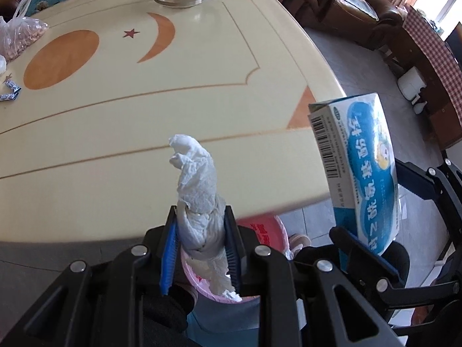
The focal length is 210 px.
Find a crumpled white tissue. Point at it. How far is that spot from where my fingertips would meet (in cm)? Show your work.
Where the fingertips would meet: at (201, 216), depth ≈ 13.1 cm
Crumpled white tissue: at (199, 189), depth ≈ 10.7 cm
Ahead = object depth - fingertip depth = 10.7 - 13.1 = -2.4 cm
Right of the fingertips ≈ -0.1 cm
Down from the fingertips ≈ -2.1 cm
Total distance = sqrt(ahead^2 + right^2 + down^2) = sqrt((-2.4)^2 + (-0.1)^2 + (-2.1)^2) = 3.2 cm
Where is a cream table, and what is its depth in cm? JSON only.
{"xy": [135, 122], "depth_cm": 30.1}
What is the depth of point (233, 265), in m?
0.08
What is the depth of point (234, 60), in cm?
36.2
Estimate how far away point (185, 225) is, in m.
0.10
